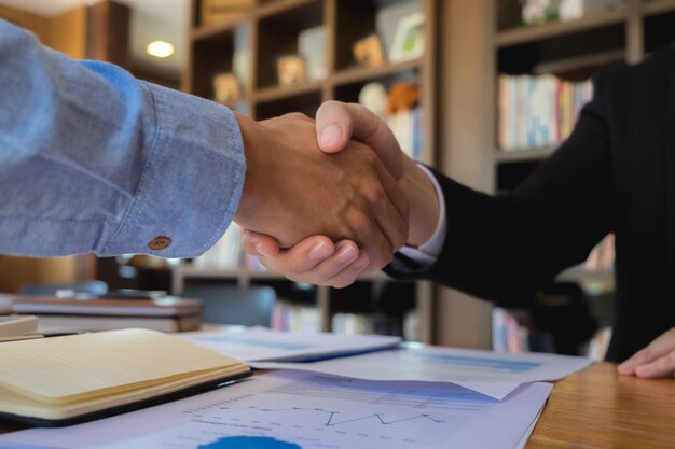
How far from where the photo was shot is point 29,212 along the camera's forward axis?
1.48ft

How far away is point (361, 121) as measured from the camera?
77cm

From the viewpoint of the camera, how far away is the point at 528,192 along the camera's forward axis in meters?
1.21

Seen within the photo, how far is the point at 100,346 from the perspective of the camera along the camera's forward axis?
0.56m

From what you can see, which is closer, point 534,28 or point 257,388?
point 257,388

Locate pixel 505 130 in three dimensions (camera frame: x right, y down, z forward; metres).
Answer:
(0.56, -0.31, 1.99)

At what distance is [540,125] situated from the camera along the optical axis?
1.92 meters

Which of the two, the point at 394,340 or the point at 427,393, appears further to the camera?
the point at 394,340

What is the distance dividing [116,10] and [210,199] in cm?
387

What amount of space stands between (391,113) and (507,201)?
1.22 m

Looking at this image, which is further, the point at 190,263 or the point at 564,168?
the point at 190,263

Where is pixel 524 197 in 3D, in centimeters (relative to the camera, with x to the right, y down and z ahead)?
(37, -5, 119)

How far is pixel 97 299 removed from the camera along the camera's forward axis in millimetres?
1106

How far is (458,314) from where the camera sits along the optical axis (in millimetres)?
2064

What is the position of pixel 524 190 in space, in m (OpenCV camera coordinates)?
(0.38, -0.07, 1.21)

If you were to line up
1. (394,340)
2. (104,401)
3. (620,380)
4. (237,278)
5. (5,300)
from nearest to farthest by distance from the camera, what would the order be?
(104,401) → (620,380) → (394,340) → (5,300) → (237,278)

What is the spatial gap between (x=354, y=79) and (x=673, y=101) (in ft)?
4.52

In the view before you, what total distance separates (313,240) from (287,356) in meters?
0.14

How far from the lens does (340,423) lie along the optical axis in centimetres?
42

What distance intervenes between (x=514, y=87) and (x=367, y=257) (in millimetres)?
1435

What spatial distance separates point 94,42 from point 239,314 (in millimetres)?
2872

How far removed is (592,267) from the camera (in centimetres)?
178

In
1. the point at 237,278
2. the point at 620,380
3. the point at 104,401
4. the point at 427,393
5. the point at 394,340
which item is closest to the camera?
the point at 104,401
